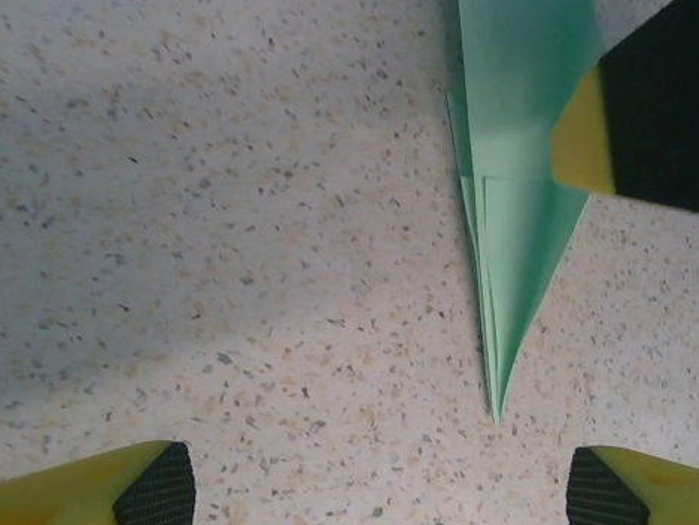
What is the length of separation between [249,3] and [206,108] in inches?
1.78

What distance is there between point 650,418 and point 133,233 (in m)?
0.224

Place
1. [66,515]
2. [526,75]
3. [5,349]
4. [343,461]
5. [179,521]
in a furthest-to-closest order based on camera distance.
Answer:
[526,75] → [343,461] → [5,349] → [179,521] → [66,515]

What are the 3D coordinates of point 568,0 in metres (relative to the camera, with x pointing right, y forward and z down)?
(0.104, 0.270, -0.125)

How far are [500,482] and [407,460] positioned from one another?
4.0 cm

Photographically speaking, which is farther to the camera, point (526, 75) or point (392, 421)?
point (526, 75)

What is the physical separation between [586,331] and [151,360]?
17.4cm

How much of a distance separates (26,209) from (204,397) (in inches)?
3.07

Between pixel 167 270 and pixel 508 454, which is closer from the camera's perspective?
pixel 167 270

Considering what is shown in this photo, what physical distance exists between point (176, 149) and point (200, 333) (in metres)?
0.061

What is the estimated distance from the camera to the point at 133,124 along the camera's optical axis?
7.51 inches

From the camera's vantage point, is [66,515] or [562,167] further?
[562,167]

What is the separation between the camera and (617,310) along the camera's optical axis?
0.252 m

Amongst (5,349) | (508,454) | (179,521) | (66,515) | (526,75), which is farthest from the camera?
(526,75)

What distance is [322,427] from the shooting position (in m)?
0.197

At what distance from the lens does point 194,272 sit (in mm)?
190

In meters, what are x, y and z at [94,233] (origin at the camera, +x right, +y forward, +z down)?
(-0.078, 0.181, -0.009)

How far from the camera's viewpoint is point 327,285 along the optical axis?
20.5 centimetres

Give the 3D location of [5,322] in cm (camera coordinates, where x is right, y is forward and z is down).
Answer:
(-9.8, 16.9, 1.7)

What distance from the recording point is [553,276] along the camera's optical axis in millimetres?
242

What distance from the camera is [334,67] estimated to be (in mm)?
221

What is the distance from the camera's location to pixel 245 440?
0.613 feet

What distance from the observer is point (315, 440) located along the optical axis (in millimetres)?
195
